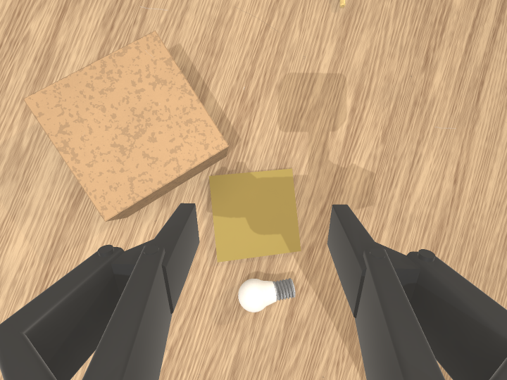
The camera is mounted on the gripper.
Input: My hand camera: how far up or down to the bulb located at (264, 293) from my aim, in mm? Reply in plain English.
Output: Offset is 104 mm down.
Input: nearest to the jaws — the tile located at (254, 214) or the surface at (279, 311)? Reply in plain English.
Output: The tile located at (254, 214) sits closer.
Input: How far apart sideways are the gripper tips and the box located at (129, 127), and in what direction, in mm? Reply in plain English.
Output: That's 95 mm to the left.
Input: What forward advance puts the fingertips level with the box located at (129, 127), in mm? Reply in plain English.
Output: Approx. 81 mm.
